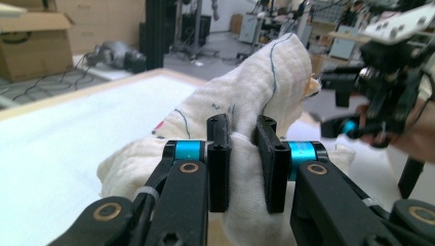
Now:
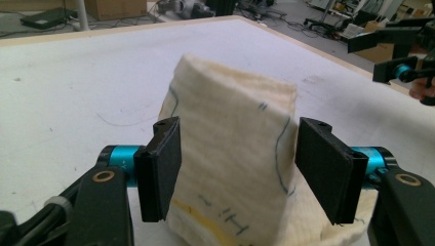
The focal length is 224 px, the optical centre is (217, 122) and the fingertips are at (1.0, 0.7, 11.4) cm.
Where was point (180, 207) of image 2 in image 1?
out of view
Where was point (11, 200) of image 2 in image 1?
out of view
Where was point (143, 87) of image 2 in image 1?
out of view
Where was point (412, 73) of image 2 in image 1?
[358, 131]
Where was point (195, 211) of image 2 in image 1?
out of view
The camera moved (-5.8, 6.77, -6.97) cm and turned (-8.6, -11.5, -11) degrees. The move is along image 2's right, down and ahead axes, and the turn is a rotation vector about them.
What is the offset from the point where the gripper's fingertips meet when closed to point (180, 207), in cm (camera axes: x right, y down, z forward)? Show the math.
Match in image 1: out of view, so can't triangulate
Depth by eye ≈ 12.8 cm
Right of the camera = (x - centre x) · depth / focal length = (180 - 217) · 12.8 / 224 = -2.1 cm
Down from the camera = (y - centre y) · depth / focal length = (207 - 122) · 12.8 / 224 = 4.9 cm
Offset = (right, down, depth) - fingertips = (-2.1, 4.9, 12.8) - (1.0, 0.7, 11.4) = (-3.1, 4.2, 1.4) cm
Between the fingers? no
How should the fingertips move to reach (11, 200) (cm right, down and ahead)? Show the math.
Match in image 1: out of view, so can't triangulate
Depth by eye ≈ 15.6 cm
Right of the camera ≈ -14.5 cm
Down from the camera ≈ 5.5 cm
Offset = (right, down, depth) - fingertips = (-14.5, 5.5, 15.6) - (1.0, 0.7, 11.4) = (-15.5, 4.8, 4.2) cm
Between the fingers? no
